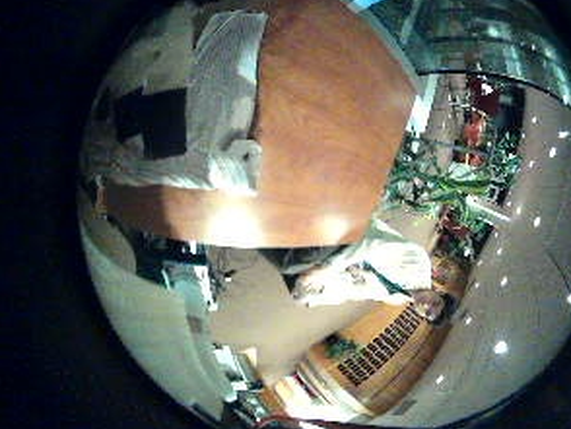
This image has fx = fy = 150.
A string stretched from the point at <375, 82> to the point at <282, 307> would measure 233.0 cm.
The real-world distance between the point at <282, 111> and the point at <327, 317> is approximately 339.8 cm.
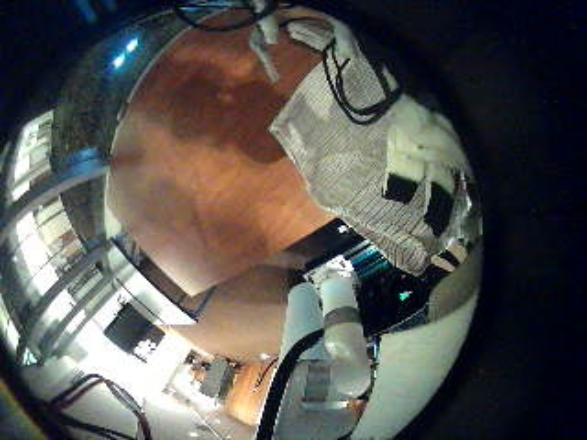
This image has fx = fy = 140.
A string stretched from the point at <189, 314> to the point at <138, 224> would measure 67.9 cm.
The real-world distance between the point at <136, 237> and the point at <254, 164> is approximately 56.9 cm.
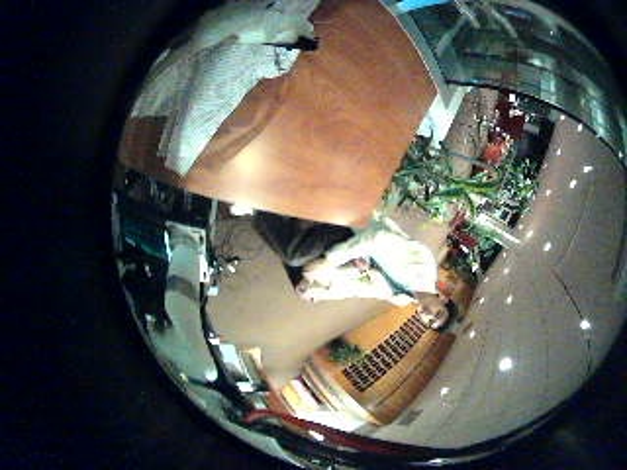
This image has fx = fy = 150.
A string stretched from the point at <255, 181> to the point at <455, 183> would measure 71.5 cm.
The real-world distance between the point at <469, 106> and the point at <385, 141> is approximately 328.7 cm.
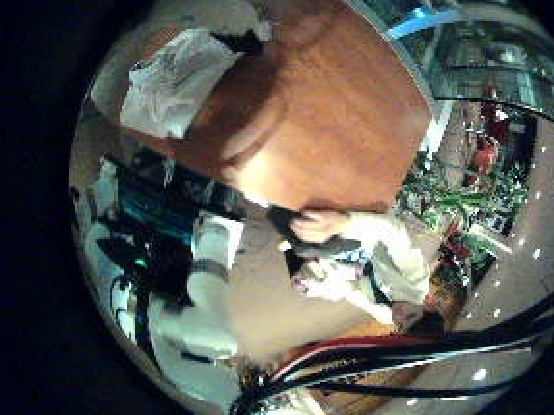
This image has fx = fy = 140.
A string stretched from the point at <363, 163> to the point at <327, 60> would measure 30.5 cm.
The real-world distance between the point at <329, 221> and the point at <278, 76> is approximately 37.6 cm.
